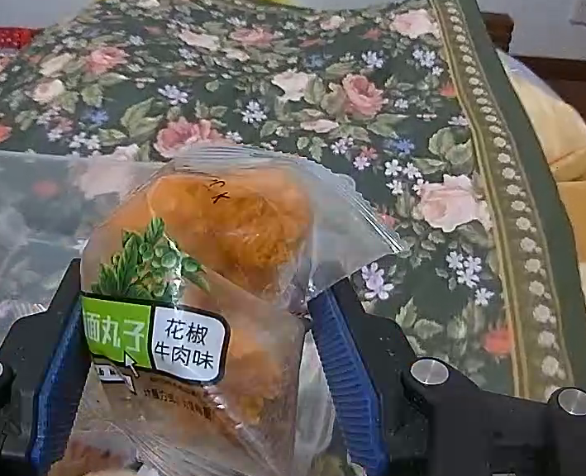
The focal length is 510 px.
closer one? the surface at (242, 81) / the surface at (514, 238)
the surface at (514, 238)

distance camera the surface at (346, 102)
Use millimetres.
about 468 millimetres

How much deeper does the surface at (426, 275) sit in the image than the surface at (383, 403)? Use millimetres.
about 247 millimetres

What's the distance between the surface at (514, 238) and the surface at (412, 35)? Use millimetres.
about 293 millimetres

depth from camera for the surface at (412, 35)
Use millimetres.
about 524 millimetres

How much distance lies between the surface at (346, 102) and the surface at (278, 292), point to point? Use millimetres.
about 397 millimetres

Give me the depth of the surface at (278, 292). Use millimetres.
about 99 millimetres

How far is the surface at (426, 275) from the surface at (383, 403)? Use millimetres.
about 257 millimetres

